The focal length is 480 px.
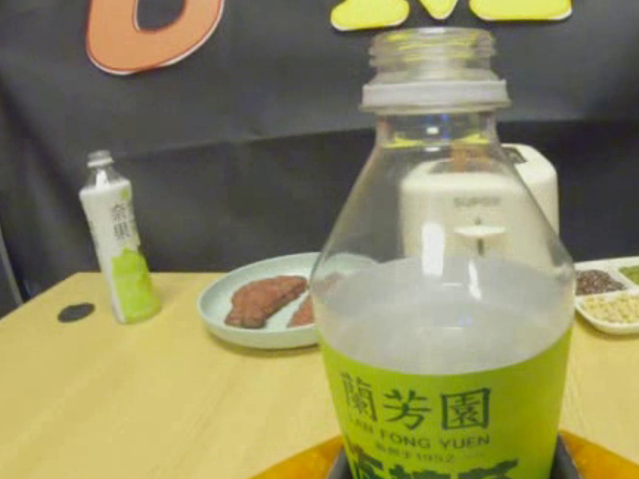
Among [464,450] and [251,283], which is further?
[251,283]

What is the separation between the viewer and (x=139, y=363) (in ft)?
1.339

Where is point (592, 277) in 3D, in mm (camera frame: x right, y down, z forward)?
(267, 44, 414)

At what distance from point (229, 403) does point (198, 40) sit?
554mm

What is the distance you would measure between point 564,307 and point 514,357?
1.9 cm

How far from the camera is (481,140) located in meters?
0.093

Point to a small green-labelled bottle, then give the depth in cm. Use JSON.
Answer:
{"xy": [120, 239], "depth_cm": 48.1}

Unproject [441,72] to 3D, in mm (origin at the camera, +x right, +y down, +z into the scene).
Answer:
(23, -39, 90)

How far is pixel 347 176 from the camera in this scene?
24.45 inches

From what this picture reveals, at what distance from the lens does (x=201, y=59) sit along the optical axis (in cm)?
62.5

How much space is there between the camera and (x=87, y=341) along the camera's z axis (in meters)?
0.468

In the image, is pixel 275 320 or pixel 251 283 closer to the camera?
pixel 275 320

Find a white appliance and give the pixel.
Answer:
(536, 180)

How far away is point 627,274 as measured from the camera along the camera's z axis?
404mm

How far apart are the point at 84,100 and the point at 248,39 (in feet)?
0.993

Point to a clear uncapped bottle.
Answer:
(444, 305)

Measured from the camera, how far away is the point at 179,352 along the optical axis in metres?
0.423

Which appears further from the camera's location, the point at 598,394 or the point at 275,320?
the point at 275,320

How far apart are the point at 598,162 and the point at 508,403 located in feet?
1.877

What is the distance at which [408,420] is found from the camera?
0.087 m
